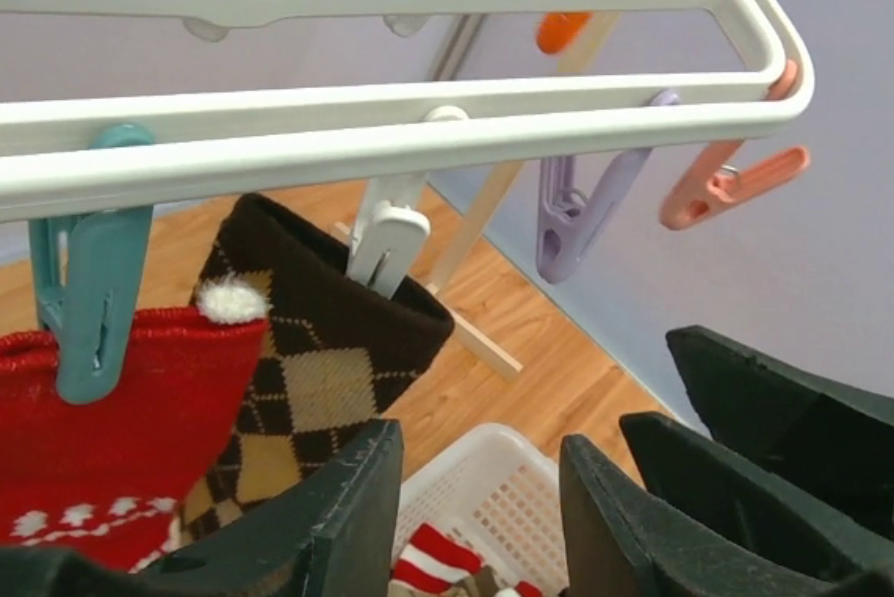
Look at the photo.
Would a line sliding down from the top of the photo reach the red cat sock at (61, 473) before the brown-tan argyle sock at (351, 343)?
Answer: no
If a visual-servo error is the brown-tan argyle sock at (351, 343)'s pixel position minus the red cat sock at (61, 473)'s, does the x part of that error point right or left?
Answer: right
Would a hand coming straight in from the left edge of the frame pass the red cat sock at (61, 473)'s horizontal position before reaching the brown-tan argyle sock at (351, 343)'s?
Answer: yes
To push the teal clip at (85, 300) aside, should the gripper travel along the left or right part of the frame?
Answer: left
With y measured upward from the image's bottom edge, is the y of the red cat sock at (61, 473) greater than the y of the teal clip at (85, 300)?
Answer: no
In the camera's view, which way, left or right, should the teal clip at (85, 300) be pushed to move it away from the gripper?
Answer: left
